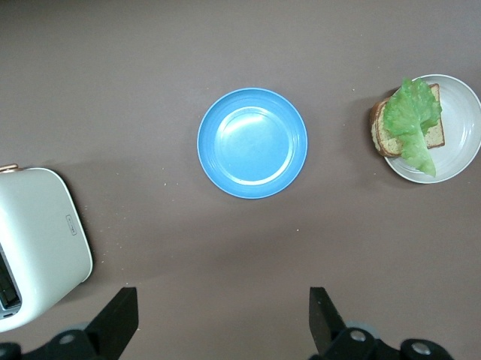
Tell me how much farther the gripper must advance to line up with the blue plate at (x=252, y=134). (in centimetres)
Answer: Roughly 38.2 cm.
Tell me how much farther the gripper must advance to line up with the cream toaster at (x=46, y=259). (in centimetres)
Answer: Roughly 26.1 cm.
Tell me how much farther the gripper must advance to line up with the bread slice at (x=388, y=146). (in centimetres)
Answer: Roughly 35.1 cm.
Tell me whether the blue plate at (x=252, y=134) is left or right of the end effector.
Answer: Right.
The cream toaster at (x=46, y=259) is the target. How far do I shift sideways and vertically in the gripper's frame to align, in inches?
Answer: 11.2 in to the left / 2.9 in down.
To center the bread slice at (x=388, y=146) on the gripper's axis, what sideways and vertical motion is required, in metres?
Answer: 0.263 m to the right / 0.096 m up.
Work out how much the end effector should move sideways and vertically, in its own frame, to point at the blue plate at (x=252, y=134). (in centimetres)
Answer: 2.8 cm to the right / 11.8 cm up.
